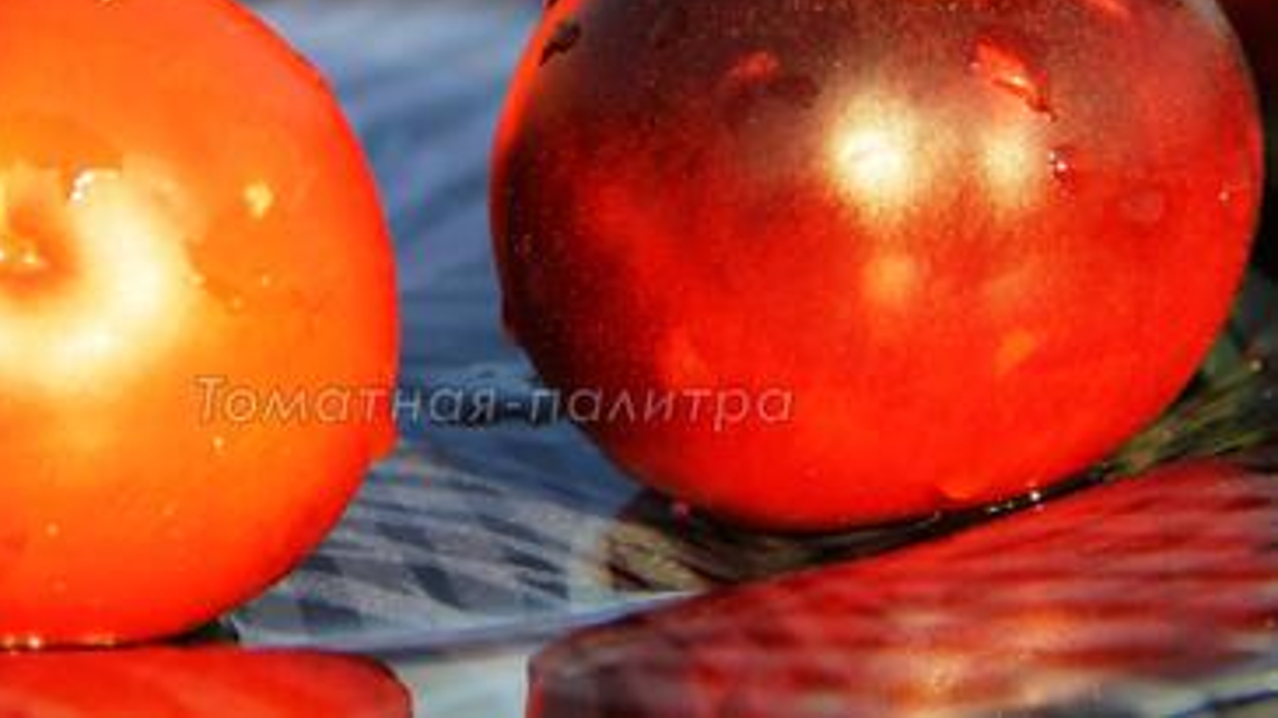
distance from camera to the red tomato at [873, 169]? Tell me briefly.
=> Depth: 35.6 centimeters.
